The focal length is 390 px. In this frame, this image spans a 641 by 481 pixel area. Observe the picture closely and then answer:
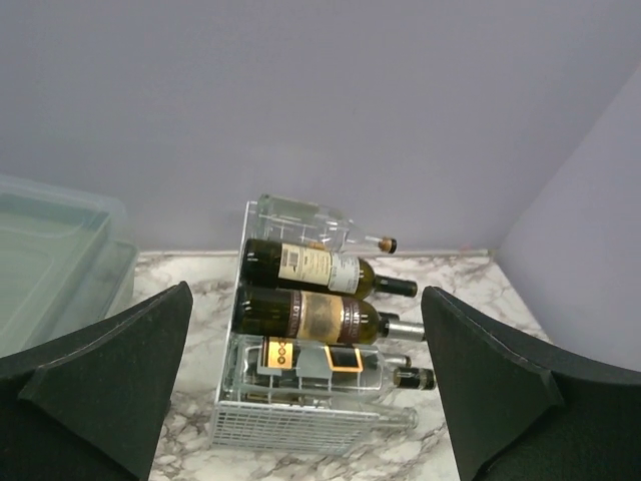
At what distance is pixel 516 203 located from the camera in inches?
37.24

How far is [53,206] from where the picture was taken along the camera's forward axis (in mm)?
499

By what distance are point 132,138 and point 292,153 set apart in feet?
0.834

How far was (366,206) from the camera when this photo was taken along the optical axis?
2.709 feet

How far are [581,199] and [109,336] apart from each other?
97.5 cm

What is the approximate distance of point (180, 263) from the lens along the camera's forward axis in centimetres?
75.3

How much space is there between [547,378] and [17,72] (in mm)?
646

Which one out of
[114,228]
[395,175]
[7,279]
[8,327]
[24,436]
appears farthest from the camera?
[395,175]

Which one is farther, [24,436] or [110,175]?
[110,175]

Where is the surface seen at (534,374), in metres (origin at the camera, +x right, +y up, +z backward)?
(0.038, -0.023, -0.070)

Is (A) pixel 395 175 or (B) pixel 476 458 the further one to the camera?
(A) pixel 395 175

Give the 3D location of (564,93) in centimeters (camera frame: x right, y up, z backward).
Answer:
(45.7, 28.8, -73.7)

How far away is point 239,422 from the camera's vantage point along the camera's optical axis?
47.6 cm

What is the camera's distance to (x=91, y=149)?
587 mm

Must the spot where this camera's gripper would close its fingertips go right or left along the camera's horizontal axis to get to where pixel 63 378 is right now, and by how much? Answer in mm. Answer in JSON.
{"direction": "left", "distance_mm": 45}

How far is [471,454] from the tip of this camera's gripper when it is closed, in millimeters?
75

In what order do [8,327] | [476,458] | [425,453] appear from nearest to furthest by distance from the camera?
[476,458] < [8,327] < [425,453]

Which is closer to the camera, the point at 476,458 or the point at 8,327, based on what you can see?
the point at 476,458

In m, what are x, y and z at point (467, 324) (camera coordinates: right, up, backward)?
(0.038, -0.021, -0.104)

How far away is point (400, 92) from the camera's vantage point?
2.136ft

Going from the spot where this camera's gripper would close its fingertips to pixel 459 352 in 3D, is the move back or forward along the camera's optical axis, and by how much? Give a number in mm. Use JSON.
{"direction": "back", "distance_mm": 39}

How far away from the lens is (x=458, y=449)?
0.369 ft

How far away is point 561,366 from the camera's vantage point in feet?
0.241

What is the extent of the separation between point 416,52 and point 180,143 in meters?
0.395

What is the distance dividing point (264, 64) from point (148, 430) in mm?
548

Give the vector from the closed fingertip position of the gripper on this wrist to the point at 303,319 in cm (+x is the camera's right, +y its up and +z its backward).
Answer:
(-2.0, -8.0, -37.7)

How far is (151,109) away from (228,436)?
0.467 meters
